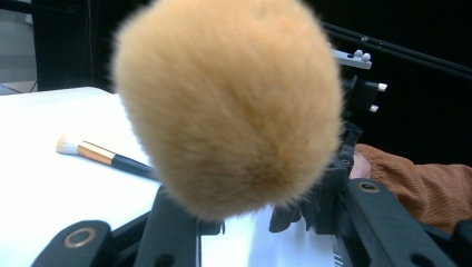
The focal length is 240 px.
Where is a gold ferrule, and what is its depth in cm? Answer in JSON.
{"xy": [96, 152], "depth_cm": 30.9}
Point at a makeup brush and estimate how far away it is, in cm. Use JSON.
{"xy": [71, 145], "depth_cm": 30.4}
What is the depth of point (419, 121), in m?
1.08
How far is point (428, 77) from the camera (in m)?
1.03
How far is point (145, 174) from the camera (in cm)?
31.5
